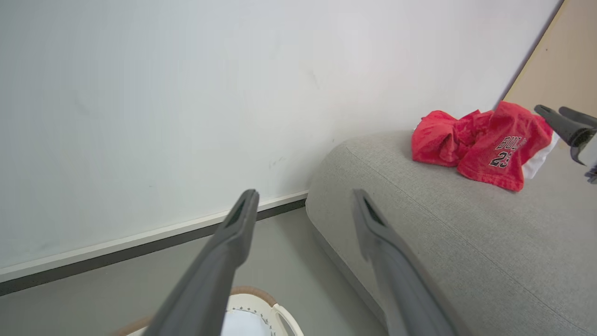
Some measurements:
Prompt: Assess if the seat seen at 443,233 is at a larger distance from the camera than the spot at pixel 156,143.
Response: No

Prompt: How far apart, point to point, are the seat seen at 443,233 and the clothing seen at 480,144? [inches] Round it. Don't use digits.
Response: Seven inches

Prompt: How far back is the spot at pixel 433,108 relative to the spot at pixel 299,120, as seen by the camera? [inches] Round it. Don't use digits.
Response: Fourteen inches

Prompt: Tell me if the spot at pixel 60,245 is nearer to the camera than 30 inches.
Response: Yes

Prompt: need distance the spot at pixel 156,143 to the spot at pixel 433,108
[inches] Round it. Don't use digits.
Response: Thirty-nine inches

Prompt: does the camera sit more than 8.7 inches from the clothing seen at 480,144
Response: Yes

